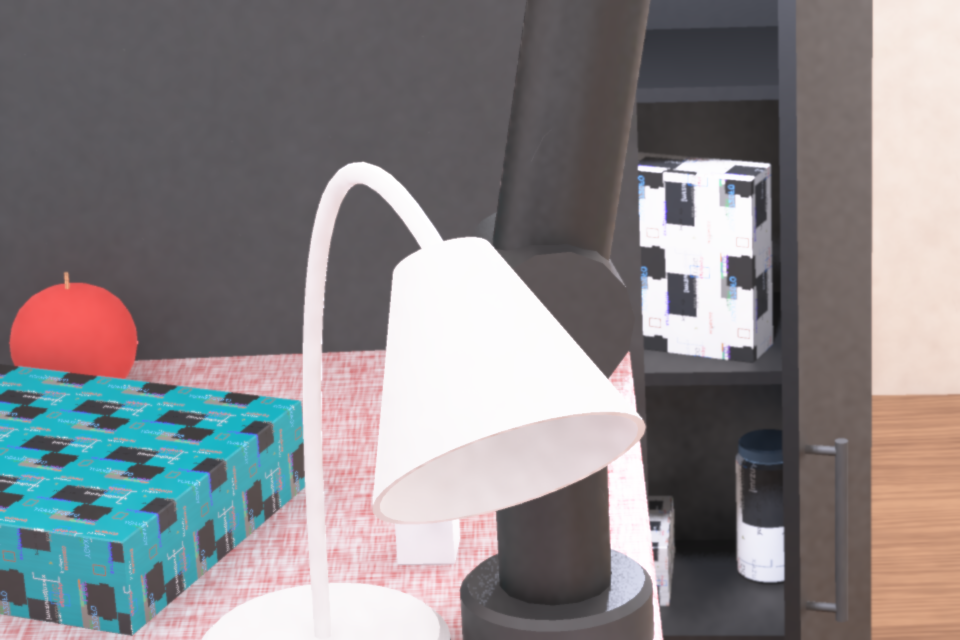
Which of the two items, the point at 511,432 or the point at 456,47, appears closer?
the point at 511,432

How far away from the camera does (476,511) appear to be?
104.5 cm

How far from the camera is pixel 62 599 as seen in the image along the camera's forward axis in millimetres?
1342

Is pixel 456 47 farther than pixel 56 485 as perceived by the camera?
Yes

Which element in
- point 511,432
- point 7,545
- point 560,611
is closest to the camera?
point 511,432

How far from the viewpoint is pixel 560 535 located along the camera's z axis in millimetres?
1252

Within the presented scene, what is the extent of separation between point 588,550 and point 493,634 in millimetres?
62

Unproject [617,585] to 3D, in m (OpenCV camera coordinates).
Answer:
(0.068, 0.131, 1.281)

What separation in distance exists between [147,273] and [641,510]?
410mm

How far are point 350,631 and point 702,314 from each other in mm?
1313

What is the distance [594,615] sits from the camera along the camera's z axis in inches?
49.29

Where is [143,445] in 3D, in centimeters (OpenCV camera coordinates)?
(-18.5, 6.9, 143.0)

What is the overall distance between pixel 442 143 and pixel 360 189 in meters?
0.061

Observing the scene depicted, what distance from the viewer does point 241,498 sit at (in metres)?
1.427

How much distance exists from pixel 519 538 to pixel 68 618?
0.252 metres

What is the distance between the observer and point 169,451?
4.660ft

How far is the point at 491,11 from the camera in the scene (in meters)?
1.621

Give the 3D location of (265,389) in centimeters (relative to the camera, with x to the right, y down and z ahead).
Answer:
(-13.6, 4.4, 164.6)

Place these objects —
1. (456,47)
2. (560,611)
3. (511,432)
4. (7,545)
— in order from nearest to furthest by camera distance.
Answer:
(511,432), (560,611), (7,545), (456,47)

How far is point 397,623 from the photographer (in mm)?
1291

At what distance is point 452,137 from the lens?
165.0 cm

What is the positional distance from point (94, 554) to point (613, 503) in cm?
30.3

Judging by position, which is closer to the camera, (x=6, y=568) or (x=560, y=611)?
(x=560, y=611)
